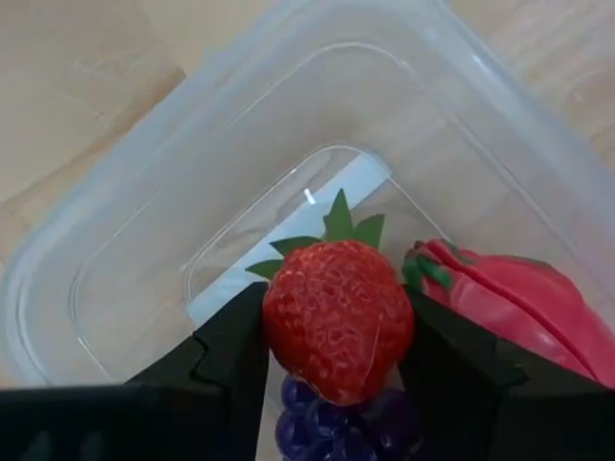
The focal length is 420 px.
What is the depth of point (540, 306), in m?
0.097
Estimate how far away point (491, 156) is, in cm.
13.4
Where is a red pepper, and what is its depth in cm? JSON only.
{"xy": [508, 292], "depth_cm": 10.0}
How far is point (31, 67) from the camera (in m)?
0.142
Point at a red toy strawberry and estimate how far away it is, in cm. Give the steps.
Location: (337, 311)
Edges: (263, 323), (397, 282)
Span in the image = sqrt((397 - 263)^2 + (323 - 282)^2) = 140 px
Physical span: about 2.8 cm
Distance = focal length * physical span / span in the image = 420 * 2.8 / 140 = 8.4 cm
